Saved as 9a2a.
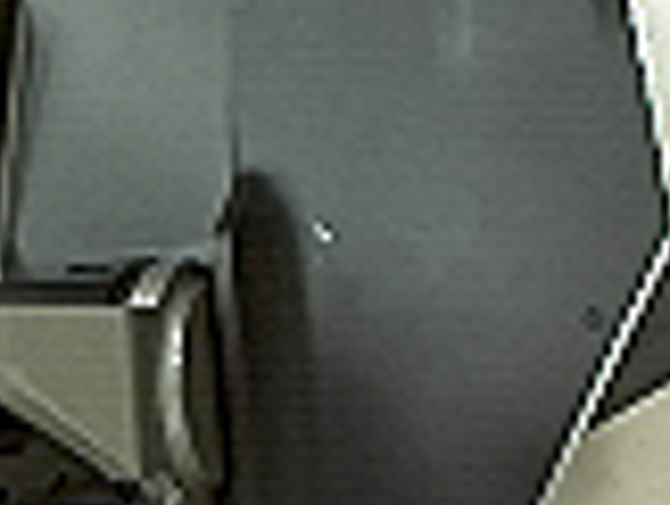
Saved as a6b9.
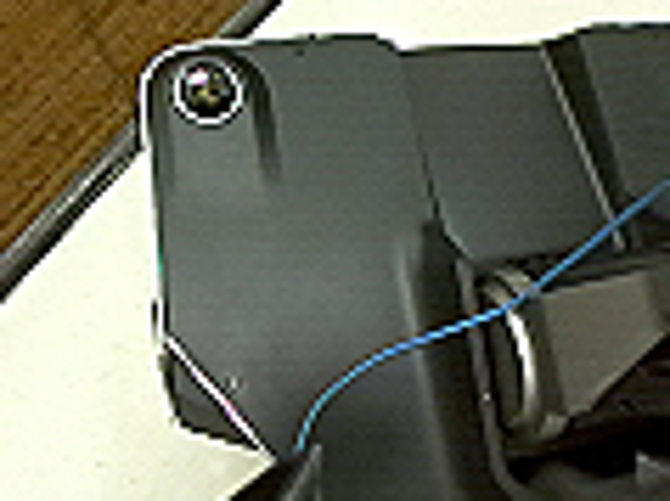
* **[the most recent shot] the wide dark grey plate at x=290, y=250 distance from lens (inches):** 16.3
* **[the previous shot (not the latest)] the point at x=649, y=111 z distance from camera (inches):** 15.2
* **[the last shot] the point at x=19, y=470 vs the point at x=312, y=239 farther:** point at x=19, y=470
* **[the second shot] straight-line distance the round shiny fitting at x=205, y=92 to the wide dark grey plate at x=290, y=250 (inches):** 5.7
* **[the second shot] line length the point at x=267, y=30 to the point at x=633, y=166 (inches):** 21.3
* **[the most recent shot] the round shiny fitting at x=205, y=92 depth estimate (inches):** 16.7
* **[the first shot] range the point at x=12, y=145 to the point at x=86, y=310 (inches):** 9.8
